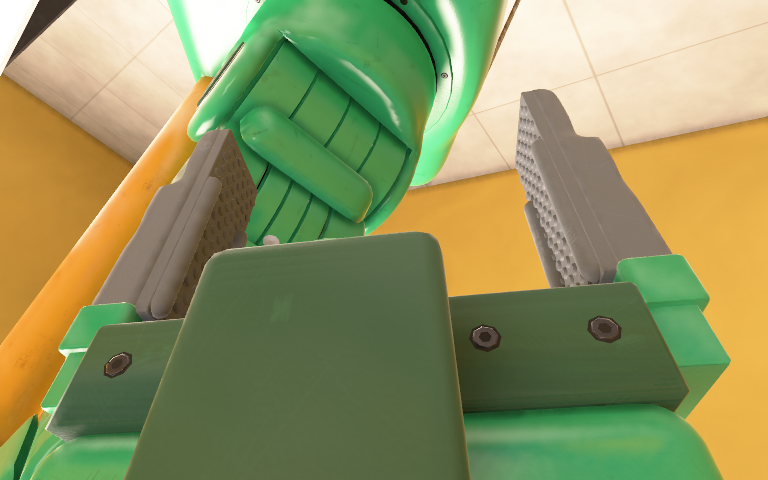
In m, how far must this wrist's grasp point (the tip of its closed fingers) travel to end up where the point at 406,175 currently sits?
0.196

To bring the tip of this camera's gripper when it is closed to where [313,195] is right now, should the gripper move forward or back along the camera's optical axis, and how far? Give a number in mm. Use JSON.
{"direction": "forward", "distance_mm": 150}

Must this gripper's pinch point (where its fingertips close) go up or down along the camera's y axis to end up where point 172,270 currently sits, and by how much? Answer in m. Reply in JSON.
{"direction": "down", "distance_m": 0.040}

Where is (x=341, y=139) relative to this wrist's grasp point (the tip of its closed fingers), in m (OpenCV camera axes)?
(-0.028, -0.039, 0.162)

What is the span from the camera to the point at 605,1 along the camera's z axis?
3.639 feet

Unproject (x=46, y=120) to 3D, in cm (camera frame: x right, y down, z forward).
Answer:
(-186.4, -66.0, 246.1)

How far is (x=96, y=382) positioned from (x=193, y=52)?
0.462 m

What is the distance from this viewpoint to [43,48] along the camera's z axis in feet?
6.676

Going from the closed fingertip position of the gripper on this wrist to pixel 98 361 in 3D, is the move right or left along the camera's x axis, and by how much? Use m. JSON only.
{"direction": "left", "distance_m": 0.046}

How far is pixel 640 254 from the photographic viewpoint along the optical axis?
0.288 feet

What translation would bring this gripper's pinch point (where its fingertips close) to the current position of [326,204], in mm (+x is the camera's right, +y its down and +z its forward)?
(-38, 8, 155)

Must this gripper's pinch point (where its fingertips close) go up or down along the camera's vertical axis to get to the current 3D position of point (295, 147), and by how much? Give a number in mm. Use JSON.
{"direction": "up", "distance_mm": 28}

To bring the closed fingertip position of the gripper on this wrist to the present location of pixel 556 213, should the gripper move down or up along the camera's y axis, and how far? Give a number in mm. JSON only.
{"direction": "down", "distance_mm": 26}

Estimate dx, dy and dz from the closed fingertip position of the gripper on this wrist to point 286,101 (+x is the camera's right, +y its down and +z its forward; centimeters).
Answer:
(-6.2, -5.9, 14.1)

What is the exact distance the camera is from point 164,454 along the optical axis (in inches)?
1.60

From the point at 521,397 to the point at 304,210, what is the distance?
246 mm

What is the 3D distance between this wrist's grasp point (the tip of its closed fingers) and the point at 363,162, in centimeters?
17.6

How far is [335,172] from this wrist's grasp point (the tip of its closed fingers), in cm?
15.6

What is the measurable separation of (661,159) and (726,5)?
1.447 feet

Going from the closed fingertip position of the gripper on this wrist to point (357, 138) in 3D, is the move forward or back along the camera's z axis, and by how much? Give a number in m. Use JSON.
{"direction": "forward", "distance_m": 0.169}
